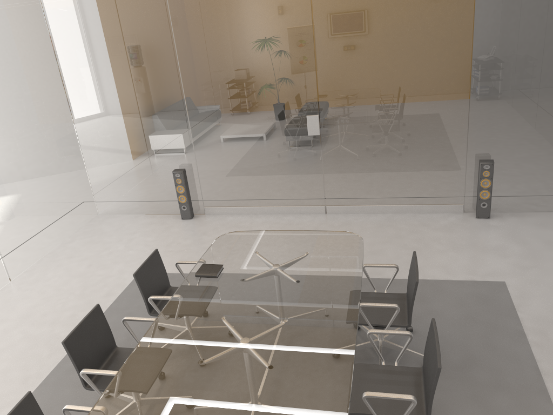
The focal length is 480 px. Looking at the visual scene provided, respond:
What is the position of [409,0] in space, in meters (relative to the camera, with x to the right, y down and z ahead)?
(1.42, -2.21, 5.13)

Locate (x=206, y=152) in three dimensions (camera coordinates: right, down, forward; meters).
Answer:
(-0.94, -0.74, 6.36)

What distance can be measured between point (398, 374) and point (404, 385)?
0.32 ft

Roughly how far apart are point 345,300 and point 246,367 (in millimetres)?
867

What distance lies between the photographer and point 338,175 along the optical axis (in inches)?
240

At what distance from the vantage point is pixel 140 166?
6678 millimetres

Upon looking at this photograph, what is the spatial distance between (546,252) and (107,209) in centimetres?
573

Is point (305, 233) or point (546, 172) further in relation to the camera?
point (546, 172)

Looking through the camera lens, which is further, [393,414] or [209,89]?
[209,89]

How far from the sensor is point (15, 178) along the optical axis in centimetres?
562

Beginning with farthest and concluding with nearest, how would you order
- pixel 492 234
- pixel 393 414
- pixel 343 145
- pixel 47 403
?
pixel 343 145
pixel 492 234
pixel 47 403
pixel 393 414

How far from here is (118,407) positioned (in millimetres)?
2565

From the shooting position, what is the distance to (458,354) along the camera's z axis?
3678mm

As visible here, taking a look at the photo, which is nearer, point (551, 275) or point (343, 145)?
point (551, 275)

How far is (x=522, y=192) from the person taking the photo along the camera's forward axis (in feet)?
18.7

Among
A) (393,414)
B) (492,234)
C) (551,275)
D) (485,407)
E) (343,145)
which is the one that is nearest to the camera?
(393,414)

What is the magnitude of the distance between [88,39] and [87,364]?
4451mm

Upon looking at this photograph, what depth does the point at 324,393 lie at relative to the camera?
2.51m

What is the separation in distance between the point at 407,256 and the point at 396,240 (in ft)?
1.28

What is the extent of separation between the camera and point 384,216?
19.9 feet

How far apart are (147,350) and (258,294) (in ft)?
2.82

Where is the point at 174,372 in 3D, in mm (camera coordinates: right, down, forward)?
(-590, 953, 2776)

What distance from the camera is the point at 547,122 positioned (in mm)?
5333
